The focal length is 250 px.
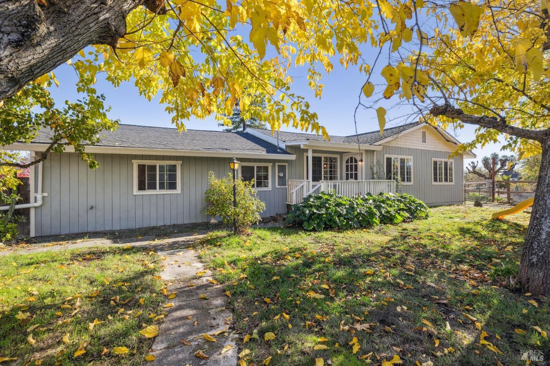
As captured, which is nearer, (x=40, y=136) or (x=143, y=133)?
(x=40, y=136)

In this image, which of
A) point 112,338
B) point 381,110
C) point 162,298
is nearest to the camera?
point 381,110

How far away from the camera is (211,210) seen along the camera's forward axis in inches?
282

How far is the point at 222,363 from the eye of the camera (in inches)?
79.8

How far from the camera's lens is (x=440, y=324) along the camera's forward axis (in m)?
2.57

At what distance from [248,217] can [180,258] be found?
7.18 feet

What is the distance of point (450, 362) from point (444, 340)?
0.32m

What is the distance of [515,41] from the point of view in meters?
1.43

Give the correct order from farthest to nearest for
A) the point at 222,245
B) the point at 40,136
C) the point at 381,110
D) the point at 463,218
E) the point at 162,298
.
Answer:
the point at 463,218
the point at 40,136
the point at 222,245
the point at 162,298
the point at 381,110

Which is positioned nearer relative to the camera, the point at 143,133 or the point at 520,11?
the point at 520,11

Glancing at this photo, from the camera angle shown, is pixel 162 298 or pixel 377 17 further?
pixel 377 17

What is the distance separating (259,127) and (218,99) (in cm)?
2605

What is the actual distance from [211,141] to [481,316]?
369 inches

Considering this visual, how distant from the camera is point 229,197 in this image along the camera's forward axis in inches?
263

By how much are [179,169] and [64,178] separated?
2981 mm

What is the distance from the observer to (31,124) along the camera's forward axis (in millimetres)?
3732

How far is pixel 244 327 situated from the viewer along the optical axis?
2521 mm

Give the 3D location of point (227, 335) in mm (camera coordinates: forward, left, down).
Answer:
(2404, 457, 1466)

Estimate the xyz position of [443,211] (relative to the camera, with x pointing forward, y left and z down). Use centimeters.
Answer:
(1088, -734, 126)

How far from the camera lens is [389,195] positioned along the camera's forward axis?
9766 mm

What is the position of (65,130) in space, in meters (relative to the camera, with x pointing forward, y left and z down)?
(3.83, 3.21, -0.80)

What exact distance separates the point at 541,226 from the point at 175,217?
27.7ft

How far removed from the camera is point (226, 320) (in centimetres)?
265
